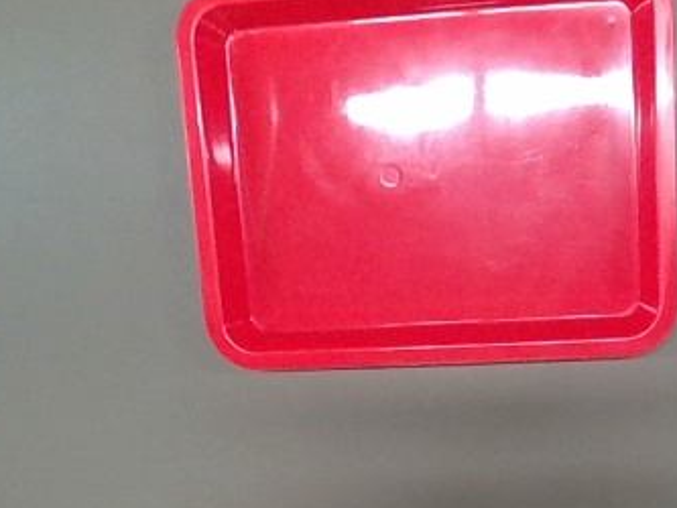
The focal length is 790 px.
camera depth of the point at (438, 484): 57.2 cm
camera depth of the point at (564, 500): 54.8 cm
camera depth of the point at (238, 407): 60.9 cm
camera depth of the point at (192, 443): 62.0 cm
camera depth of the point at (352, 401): 58.6 cm
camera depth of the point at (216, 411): 61.4 cm
